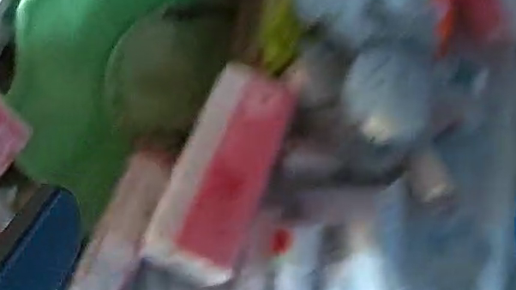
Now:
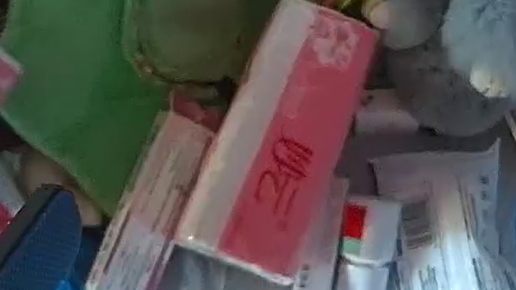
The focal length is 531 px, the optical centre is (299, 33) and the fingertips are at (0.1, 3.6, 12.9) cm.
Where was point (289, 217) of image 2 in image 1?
[230, 234]
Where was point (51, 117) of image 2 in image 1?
[46, 157]
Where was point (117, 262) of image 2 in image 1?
[96, 268]
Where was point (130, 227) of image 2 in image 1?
[107, 241]
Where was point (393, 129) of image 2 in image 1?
[316, 171]
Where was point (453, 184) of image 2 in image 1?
[363, 212]
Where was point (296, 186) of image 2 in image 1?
[235, 210]
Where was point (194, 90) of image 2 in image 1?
[157, 137]
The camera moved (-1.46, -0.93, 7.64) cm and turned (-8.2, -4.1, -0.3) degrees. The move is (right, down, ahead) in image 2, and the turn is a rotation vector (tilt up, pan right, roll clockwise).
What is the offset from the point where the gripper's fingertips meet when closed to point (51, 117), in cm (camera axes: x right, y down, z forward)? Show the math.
In image 1: (46, 157)
Lens distortion: too large to triangulate
Estimated depth ≈ 21.9 cm
Right of the camera ≈ -11.2 cm
Down from the camera ≈ 3.8 cm
From the fingertips = (right, down, depth) - fingertips = (-11.2, 3.8, 21.9) - (0.1, 3.6, 12.9) = (-11.3, 0.2, 9.0) cm
Between the fingers? no
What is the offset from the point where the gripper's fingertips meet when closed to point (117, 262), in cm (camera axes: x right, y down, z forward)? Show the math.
In image 1: (96, 268)
Lens distortion: too large to triangulate
Estimated depth ≈ 21.7 cm
Right of the camera ≈ -8.3 cm
Down from the camera ≈ 10.5 cm
From the fingertips = (right, down, depth) - fingertips = (-8.3, 10.5, 21.7) - (0.1, 3.6, 12.9) = (-8.4, 6.9, 8.8) cm
Between the fingers? no
